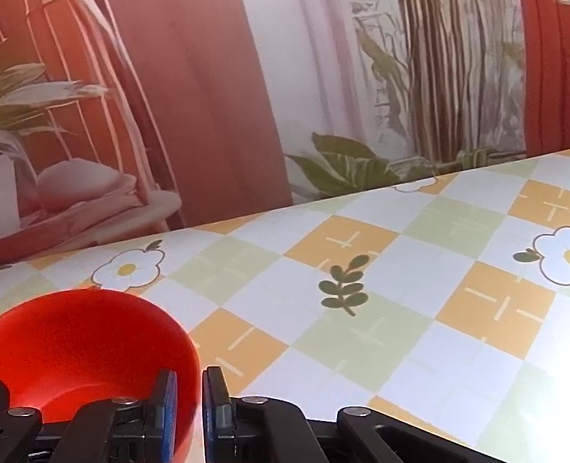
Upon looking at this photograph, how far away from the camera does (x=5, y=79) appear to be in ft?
1.175

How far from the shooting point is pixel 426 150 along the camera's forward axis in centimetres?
49.8

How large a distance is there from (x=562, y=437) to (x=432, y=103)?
14.62 inches

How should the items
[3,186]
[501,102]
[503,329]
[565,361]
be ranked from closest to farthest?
[565,361] < [503,329] < [3,186] < [501,102]

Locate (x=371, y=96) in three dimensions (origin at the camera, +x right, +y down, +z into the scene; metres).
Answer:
(0.091, -0.136, 0.457)

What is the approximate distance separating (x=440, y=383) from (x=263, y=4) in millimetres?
336

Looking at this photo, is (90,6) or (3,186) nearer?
(90,6)

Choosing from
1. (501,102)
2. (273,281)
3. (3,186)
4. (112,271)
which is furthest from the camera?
(501,102)

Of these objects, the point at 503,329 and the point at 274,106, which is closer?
the point at 503,329

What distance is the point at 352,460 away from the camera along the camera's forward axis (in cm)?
7.9

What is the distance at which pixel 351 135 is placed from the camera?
1.562 ft

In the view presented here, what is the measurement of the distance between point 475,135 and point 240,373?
15.51 inches

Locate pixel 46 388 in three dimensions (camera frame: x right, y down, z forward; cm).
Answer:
(-10.3, 6.9, 17.9)

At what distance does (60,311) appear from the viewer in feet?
0.603

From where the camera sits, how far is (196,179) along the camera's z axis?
0.476 meters

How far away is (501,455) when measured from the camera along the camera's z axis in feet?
0.590

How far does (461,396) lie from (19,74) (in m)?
0.423

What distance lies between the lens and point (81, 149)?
0.429 m

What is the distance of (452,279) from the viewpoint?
0.271 metres

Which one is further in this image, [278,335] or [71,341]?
[278,335]

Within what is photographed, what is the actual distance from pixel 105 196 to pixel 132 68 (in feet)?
0.469

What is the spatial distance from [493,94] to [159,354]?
45.4 centimetres

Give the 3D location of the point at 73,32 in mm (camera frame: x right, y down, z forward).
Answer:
(-175, -178, 352)
